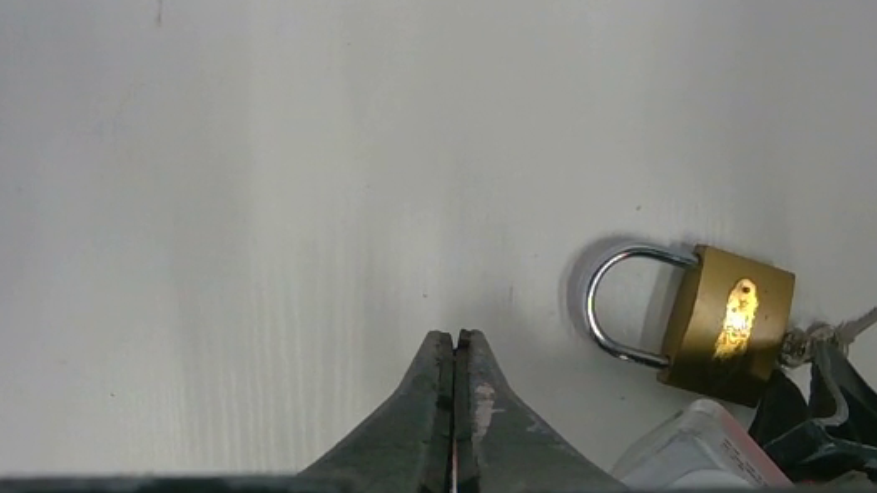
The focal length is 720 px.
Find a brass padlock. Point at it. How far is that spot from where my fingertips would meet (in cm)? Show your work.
Where the fingertips would meet: at (456, 345), depth ≈ 14.9 cm
Brass padlock: at (717, 360), depth ≈ 33.0 cm
Forward = object depth − fingertip depth = 33.0 − 14.9 = 18.1 cm
Right of the fingertips ≈ 11.7 cm
Down from the fingertips ≈ 2.9 cm
Total distance = √(forward² + right² + down²) = √(18.1² + 11.7² + 2.9²) = 21.7 cm
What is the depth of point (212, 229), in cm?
29.6
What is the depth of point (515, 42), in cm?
31.9
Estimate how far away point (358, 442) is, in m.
0.09
